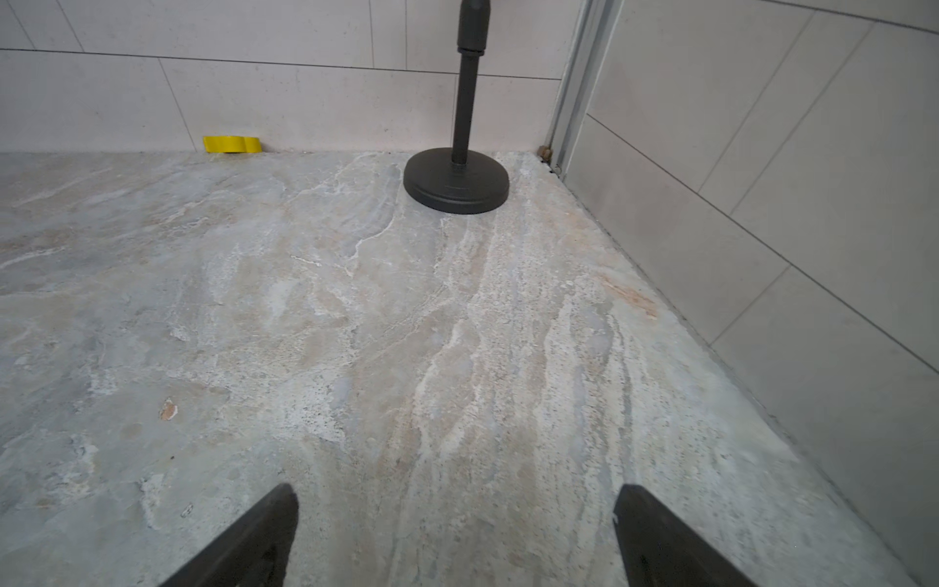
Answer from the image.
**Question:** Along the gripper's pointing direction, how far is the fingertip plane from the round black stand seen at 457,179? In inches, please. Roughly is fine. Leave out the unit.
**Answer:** 12

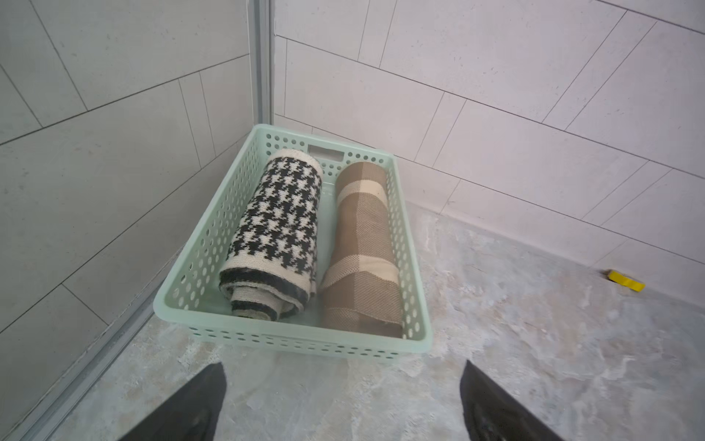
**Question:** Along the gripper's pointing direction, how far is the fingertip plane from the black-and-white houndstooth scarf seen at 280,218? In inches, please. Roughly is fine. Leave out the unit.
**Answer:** 9

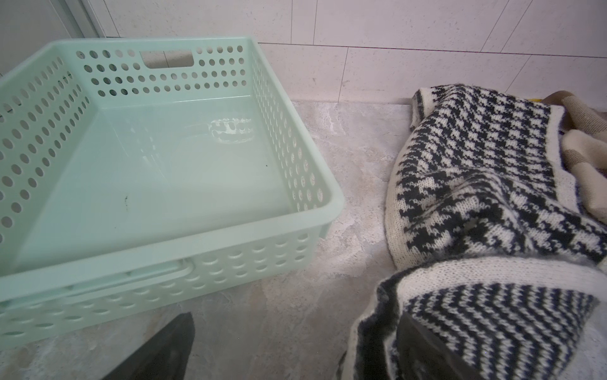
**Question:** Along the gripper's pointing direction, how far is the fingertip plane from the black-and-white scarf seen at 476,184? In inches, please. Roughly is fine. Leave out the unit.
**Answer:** 4

